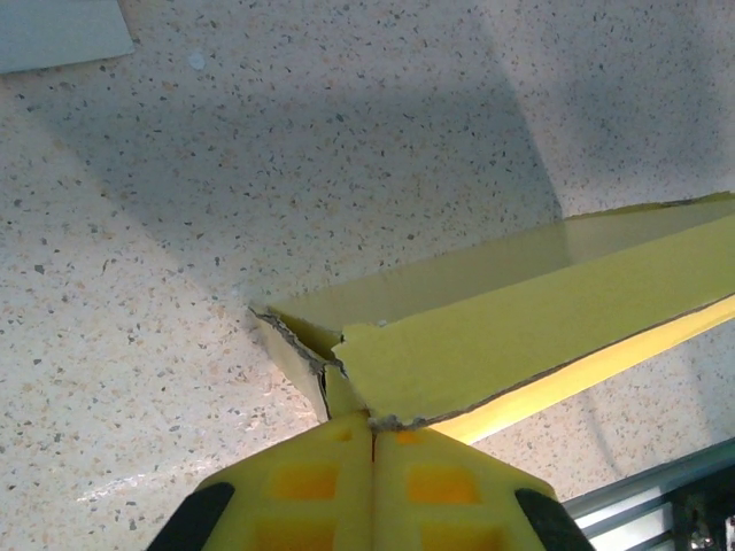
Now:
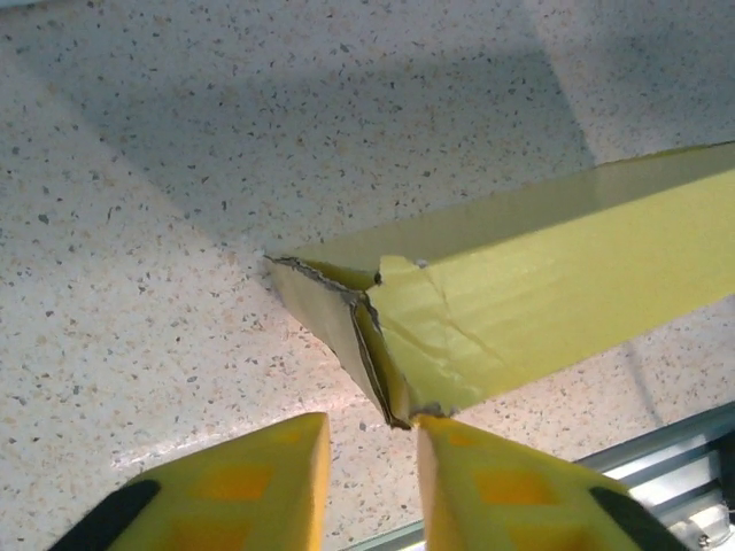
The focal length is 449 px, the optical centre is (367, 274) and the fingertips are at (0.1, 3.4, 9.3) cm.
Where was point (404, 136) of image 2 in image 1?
[392, 201]
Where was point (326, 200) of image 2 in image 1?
[315, 259]
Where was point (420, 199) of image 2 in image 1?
[404, 260]
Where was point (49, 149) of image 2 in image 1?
[51, 202]
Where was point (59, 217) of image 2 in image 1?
[54, 268]
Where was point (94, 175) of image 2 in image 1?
[93, 228]
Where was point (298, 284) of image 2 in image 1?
[279, 342]
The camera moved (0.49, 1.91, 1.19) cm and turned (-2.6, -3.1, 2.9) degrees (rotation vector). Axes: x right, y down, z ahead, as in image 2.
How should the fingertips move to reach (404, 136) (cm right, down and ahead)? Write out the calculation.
Match in image 1: (392, 201)
Lens distortion: small
With the camera's turn undone = (392, 201) rotated by (2.6, 3.1, -2.9) degrees = (412, 178)
Parallax in y = 178 - 136 = 42 px
Pixels from centre = 178 - 274 = -96 px
Depth = (focal length * move down - pixels from centre * move ahead) / parallax = (449 * 1.91 - (-96) * 1.19) / 42 = (857.59 - (-114.24)) / 42 = 971.83 / 42 = 23.1 cm
Right of the camera = (x - centre x) * depth / focal length = (404 - 367) * 23.1 / 449 = 1.9 cm
Down from the camera = (y - centre y) * depth / focal length = (136 - 274) * 23.1 / 449 = -7.1 cm
From the fingertips = (right, down, depth) - fingertips = (1.9, -7.1, 23.1) - (0.1, 3.4, 9.3) = (1.8, -10.5, 13.8) cm
If I closed now, would that point be between the fingertips? no
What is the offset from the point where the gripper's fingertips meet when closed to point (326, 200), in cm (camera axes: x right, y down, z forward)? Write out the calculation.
Match in image 1: (315, 259)
Lens distortion: small
With the camera's turn undone = (315, 259) rotated by (2.6, 3.1, -2.9) degrees = (338, 241)
Parallax in y = 241 - 200 = 41 px
Pixels from centre = 241 - 274 = -33 px
Depth = (focal length * move down - pixels from centre * move ahead) / parallax = (449 * 1.91 - (-33) * 1.19) / 41 = (857.59 - (-39.27)) / 41 = 896.86 / 41 = 21.9 cm
Right of the camera = (x - centre x) * depth / focal length = (326 - 367) * 21.9 / 449 = -2.0 cm
Down from the camera = (y - centre y) * depth / focal length = (200 - 274) * 21.9 / 449 = -3.6 cm
From the fingertips = (right, down, depth) - fingertips = (-2.0, -3.6, 21.9) - (0.1, 3.4, 9.3) = (-2.1, -7.0, 12.6) cm
If I closed now, would that point be between the fingertips? no
